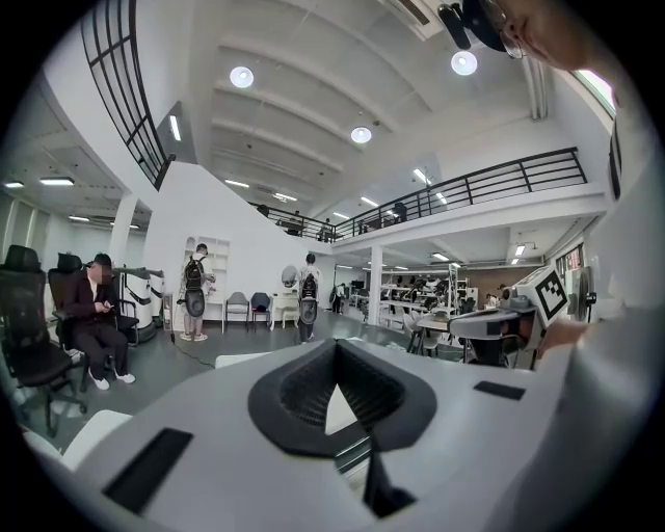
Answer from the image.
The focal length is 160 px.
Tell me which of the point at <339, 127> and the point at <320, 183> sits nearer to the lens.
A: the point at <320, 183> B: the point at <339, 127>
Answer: B: the point at <339, 127>
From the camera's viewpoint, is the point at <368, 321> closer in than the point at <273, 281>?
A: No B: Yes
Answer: A: No
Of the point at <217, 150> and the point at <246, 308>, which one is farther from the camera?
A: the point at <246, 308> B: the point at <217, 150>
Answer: B: the point at <217, 150>
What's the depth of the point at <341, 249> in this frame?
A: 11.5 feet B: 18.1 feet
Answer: B: 18.1 feet
